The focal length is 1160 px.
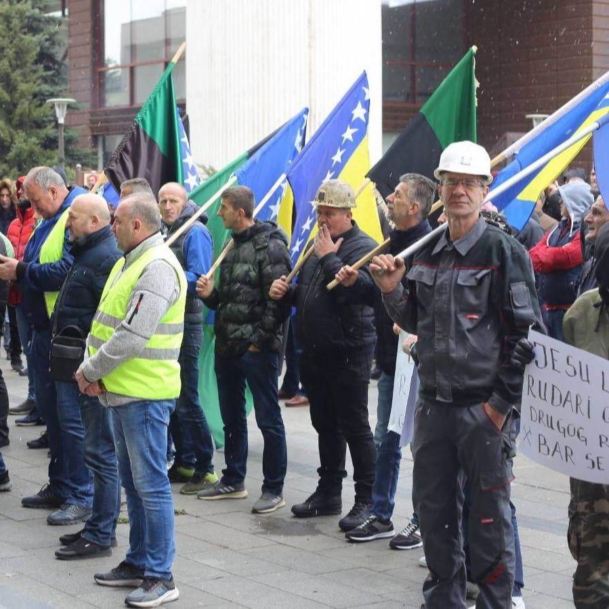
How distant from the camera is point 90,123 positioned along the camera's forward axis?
29703 millimetres

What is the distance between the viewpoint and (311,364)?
276 inches

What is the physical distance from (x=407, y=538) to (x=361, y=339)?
3.92 ft

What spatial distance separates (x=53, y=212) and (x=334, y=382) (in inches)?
87.4

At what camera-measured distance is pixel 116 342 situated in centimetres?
546

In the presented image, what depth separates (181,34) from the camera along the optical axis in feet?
90.2

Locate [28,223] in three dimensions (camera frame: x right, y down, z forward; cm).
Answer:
(-275, -80, 1157)

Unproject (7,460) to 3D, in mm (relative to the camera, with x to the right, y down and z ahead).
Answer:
(-2275, 1192, 8883)

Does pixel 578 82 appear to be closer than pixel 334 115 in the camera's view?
No

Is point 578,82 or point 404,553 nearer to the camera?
point 404,553

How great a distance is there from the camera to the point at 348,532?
6.73 meters

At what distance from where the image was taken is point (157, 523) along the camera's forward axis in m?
5.58

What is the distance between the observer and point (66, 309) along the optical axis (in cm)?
660

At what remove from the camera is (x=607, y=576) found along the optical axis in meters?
4.58

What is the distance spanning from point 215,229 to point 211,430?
156cm

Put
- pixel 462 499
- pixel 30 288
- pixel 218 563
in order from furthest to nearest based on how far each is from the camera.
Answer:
pixel 30 288 → pixel 218 563 → pixel 462 499

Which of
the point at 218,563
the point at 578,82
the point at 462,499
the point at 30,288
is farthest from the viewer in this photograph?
the point at 578,82

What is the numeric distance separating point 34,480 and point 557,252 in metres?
4.40

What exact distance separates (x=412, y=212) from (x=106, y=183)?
4.86 meters

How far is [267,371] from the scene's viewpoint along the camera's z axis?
24.3 ft

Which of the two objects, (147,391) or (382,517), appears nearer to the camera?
(147,391)

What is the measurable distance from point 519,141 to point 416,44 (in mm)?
22070

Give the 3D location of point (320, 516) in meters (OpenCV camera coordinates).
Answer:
(0.10, 1.32, 7.21)
